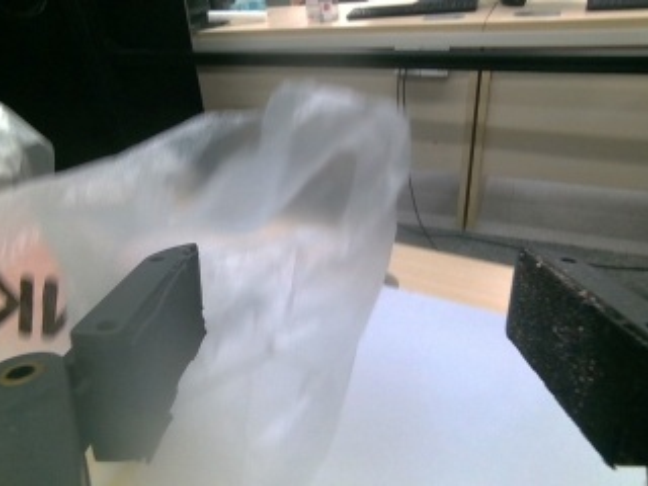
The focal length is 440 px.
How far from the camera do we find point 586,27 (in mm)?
1159

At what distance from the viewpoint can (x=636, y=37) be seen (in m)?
1.13

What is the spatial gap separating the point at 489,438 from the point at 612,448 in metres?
0.28

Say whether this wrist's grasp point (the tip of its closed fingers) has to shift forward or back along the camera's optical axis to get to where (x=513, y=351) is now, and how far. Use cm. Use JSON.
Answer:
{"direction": "forward", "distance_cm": 27.2}

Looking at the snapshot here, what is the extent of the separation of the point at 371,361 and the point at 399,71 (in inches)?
48.85

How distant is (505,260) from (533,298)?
1.54 meters

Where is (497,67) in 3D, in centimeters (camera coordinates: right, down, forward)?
(38.2, -38.6, 97.4)

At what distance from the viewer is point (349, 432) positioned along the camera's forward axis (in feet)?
1.10

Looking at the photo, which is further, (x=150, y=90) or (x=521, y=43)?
(x=150, y=90)

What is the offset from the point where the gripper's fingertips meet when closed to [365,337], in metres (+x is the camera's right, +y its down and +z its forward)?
(0.032, 0.080, 0.300)

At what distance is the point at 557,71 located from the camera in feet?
3.08

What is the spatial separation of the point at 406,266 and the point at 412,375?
176 millimetres

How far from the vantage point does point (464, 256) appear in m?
1.56

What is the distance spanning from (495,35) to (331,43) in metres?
0.51

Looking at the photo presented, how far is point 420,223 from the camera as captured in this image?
1.74 metres

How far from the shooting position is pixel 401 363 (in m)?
0.39

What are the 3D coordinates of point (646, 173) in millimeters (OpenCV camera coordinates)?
(976, -211, 1339)

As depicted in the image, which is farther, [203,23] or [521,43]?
[203,23]

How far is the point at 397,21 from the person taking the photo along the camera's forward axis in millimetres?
1394

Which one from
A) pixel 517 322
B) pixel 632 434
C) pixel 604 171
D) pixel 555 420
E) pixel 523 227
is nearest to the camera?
pixel 632 434

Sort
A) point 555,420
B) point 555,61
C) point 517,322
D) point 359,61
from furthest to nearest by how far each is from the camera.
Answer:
point 359,61 → point 555,61 → point 555,420 → point 517,322

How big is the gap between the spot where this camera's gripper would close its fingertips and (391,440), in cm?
26.4

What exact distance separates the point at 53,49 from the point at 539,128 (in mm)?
1617

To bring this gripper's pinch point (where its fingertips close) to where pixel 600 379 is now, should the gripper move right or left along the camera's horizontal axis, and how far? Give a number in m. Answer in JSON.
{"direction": "right", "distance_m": 0.041}

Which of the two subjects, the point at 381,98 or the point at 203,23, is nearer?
the point at 381,98

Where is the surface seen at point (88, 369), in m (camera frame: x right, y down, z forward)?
(-0.035, 0.019, 0.063)

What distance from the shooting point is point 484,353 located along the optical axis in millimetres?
385
